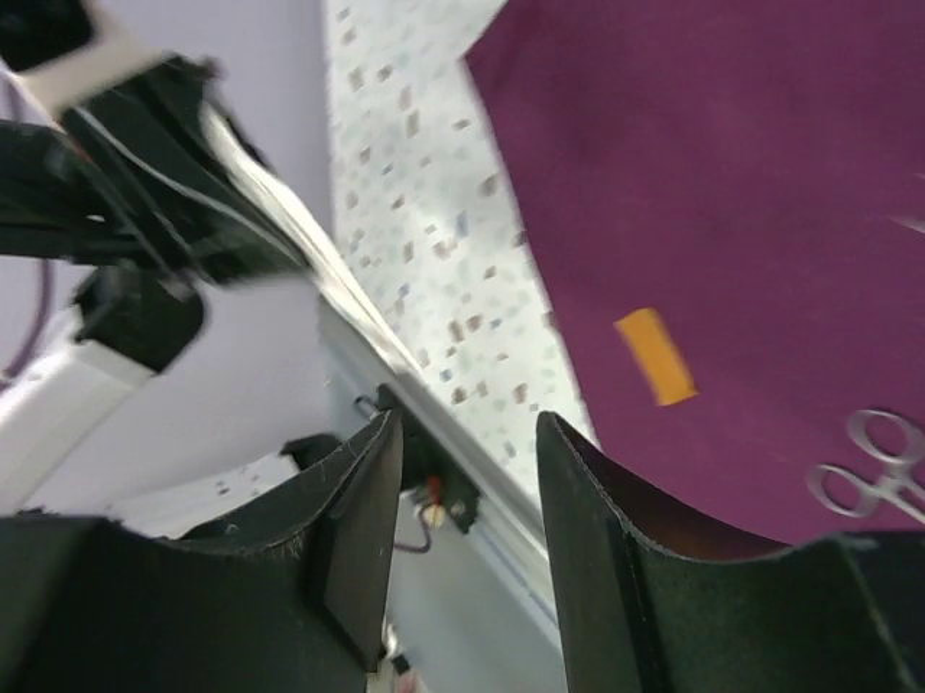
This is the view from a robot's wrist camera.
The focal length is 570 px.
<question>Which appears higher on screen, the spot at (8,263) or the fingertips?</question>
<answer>the spot at (8,263)</answer>
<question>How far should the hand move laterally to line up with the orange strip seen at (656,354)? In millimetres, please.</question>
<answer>106 mm to the right</answer>
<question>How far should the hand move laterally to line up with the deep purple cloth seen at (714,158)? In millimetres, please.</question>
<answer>115 mm to the right</answer>
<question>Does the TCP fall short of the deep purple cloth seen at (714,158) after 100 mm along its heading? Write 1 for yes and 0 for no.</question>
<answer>1</answer>
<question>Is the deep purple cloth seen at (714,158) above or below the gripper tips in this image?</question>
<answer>above</answer>
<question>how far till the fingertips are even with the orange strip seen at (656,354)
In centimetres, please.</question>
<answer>12.8 cm</answer>
